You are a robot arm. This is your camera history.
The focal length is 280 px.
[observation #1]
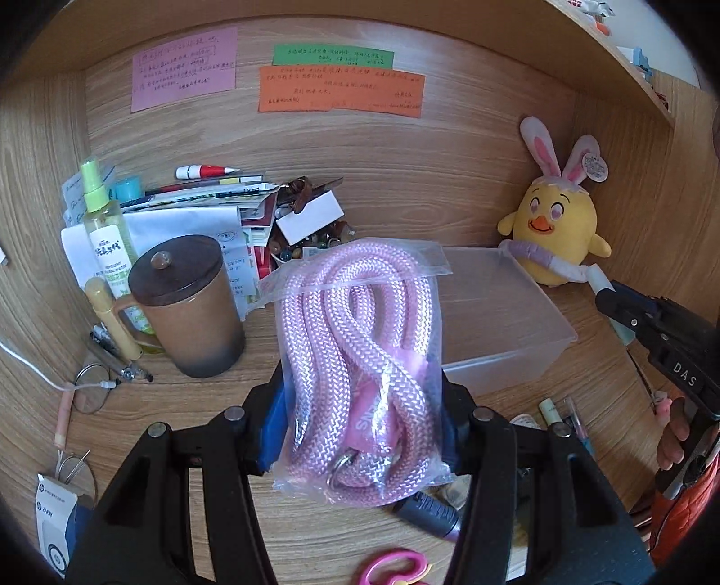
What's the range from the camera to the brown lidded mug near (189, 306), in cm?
From the viewpoint of this photo, the brown lidded mug near (189, 306) is 18.1cm away.
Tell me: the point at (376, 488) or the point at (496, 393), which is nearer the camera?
Of the point at (496, 393) and the point at (376, 488), the one nearer the lens is the point at (376, 488).
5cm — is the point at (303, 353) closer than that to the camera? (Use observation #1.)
No
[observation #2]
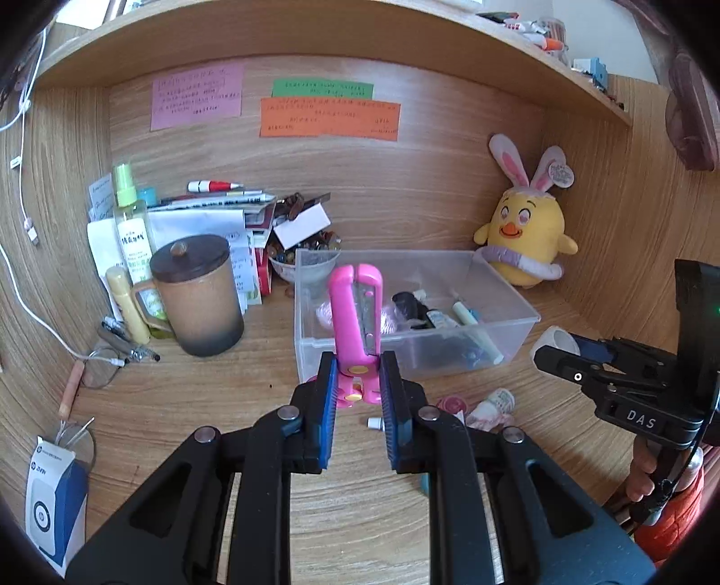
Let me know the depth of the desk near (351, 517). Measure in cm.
The desk near (351, 517) appears at a camera distance of 15.5cm.
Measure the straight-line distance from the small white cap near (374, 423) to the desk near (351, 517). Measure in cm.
The straight-line distance between the small white cap near (374, 423) and the desk near (351, 517) is 8.7cm.
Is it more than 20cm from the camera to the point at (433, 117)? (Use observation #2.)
Yes
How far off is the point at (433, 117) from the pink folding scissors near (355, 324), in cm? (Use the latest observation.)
The pink folding scissors near (355, 324) and the point at (433, 117) sit about 41.8cm from each other.
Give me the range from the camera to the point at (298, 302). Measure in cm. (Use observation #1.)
The range from the camera to the point at (298, 302) is 11.0cm.
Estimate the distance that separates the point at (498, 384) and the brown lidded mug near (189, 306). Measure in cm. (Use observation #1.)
The distance separating the point at (498, 384) and the brown lidded mug near (189, 306) is roughly 28.2cm.
